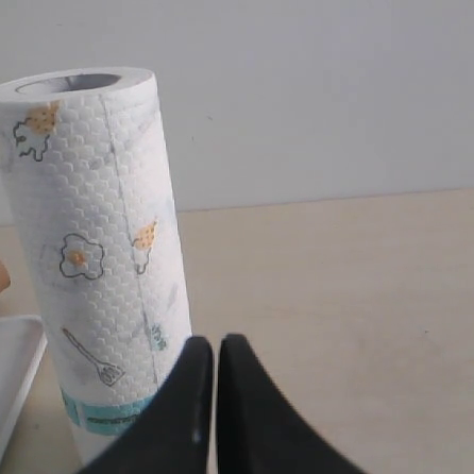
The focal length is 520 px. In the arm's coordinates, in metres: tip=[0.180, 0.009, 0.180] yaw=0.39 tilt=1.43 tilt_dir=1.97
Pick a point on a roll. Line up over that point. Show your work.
Roll: pixel (88, 244)
Going straight down, the gripper lands: below the picture
Error right in the picture ≈ -0.062 m
Error up in the picture ≈ 0.122 m
Picture right, in the arm's axes = (cos(yaw), sin(yaw)) = (cos(0.39), sin(0.39)) = (0.925, 0.380)
Picture up, in the arm's axes = (-sin(yaw), cos(yaw)) = (-0.380, 0.925)
Move = error right × picture right + error up × picture up = -0.062 × (0.925, 0.380) + 0.122 × (-0.380, 0.925) = (-0.104, 0.089) m
Goal = tip + move = (0.180, 0.009) + (-0.104, 0.089) = (0.076, 0.098) m
Length of the move = √((-0.104)² + 0.089²) = 0.137 m
Lined up before moving (within 0.02 m)? 0.137 ≥ 0.02, so no
